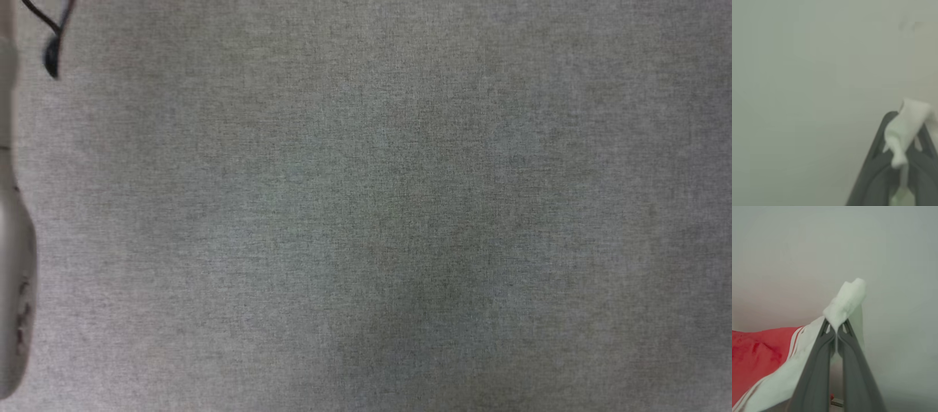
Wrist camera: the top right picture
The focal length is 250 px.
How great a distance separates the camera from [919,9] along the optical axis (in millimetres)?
204

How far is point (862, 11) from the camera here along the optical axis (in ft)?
0.714

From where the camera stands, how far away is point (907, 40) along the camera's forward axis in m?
0.217

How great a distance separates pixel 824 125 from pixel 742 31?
11.1cm

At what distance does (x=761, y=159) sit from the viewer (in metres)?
0.304

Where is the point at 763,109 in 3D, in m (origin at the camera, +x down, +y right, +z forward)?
(0.006, -0.067, 0.277)

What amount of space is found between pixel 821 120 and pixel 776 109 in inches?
1.73

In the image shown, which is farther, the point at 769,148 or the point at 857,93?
the point at 769,148

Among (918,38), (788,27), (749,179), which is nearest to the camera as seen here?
(918,38)

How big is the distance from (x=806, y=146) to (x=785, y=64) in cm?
8.8

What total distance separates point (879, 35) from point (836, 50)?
0.040m

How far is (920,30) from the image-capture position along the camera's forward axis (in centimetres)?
21.1

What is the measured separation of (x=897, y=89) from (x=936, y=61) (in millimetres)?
45

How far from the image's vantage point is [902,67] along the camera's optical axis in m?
0.227

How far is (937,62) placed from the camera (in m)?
0.218

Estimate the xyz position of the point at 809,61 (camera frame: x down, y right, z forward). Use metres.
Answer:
(-0.038, -0.022, 0.246)

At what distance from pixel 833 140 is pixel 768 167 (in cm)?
8.1

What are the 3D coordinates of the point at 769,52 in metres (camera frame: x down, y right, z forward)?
(-0.046, -0.056, 0.252)

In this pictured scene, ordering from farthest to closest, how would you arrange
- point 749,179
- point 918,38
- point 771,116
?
point 749,179 → point 771,116 → point 918,38

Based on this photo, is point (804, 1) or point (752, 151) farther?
point (752, 151)

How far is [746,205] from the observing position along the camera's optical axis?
13.34 inches

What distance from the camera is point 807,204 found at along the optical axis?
1.046 ft
